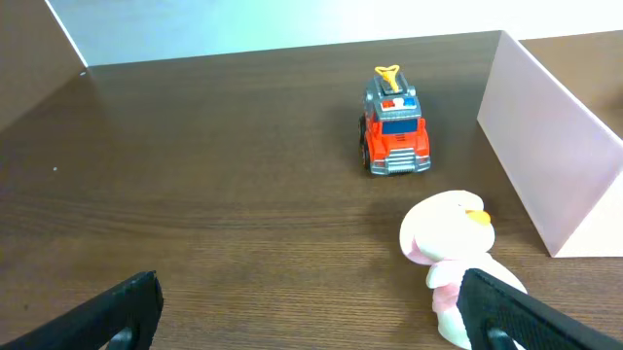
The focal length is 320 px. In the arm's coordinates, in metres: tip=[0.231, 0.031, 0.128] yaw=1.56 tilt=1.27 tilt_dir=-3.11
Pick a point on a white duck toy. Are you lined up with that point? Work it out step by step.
White duck toy: pixel (446, 228)
Going straight down, the gripper lands: below the image
Gap right in the image ~ 0.080 m
Gap up in the image ~ 0.086 m
Image right, in the arm's axes = (cos(yaw), sin(yaw)) = (cos(1.56), sin(1.56)) = (0.011, 1.000)
Image up, in the arm's axes = (-sin(yaw), cos(yaw)) = (-1.000, 0.011)
Move = gap right * image right + gap up * image up = 0.080 * (0.011, 1.000) + 0.086 * (-1.000, 0.011) = (-0.085, 0.081) m
New position = tip + move = (0.231, 0.031) + (-0.085, 0.081) = (0.146, 0.112) m
Distance to move = sqrt((-0.085)**2 + 0.081**2) = 0.117 m
Lined up (within 0.02 m)? 0.117 >= 0.02, so no
